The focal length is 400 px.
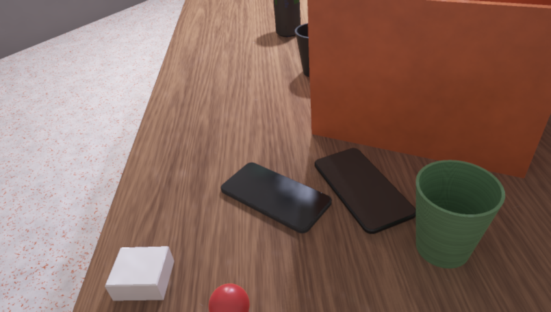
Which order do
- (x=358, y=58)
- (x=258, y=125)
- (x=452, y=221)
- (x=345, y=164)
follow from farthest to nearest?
1. (x=258, y=125)
2. (x=345, y=164)
3. (x=358, y=58)
4. (x=452, y=221)

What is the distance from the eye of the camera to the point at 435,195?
1.478 ft

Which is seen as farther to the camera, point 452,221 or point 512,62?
point 512,62

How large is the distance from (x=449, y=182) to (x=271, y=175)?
0.232 meters

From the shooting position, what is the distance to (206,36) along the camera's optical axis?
100.1cm

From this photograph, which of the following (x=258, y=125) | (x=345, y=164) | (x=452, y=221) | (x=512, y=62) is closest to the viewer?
(x=452, y=221)

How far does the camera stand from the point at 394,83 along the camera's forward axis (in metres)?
0.533

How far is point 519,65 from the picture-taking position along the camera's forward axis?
453 mm

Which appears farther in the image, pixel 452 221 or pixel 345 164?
pixel 345 164

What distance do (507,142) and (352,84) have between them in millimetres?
210

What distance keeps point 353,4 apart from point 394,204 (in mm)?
251

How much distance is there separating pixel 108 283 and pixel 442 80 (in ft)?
1.479

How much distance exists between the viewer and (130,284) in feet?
1.375

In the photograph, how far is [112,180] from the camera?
170.4cm

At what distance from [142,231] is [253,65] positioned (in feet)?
1.518

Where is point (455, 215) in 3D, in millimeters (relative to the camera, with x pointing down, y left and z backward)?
(55, -165, -371)

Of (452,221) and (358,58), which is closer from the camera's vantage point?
(452,221)

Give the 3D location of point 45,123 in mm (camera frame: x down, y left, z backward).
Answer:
(-167, 1198, -2106)

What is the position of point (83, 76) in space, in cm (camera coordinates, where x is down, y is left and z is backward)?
(-49.4, 119.2, -251.2)

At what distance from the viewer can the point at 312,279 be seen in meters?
0.440

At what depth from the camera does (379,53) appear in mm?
517

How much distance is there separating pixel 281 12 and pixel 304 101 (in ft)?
0.985

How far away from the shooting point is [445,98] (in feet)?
1.686
